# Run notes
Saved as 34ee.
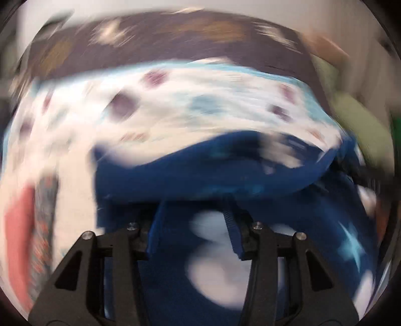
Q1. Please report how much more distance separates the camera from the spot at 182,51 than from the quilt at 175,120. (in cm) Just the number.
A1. 14

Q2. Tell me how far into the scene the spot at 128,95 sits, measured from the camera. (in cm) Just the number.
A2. 41

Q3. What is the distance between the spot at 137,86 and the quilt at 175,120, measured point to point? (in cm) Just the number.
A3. 19

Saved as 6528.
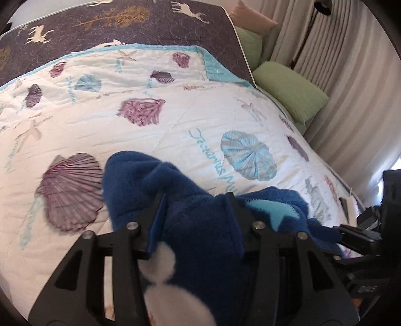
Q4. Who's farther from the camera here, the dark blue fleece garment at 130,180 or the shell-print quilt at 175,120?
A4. shell-print quilt

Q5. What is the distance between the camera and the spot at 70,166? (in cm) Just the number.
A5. 16

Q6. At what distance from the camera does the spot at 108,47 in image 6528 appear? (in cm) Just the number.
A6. 45

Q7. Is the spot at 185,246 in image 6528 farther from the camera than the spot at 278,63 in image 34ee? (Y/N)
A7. N

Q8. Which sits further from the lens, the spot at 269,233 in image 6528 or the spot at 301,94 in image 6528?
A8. spot at 301,94 in image 6528

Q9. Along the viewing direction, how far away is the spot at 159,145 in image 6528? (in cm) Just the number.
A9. 22

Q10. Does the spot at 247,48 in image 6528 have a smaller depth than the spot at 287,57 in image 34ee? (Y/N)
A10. N

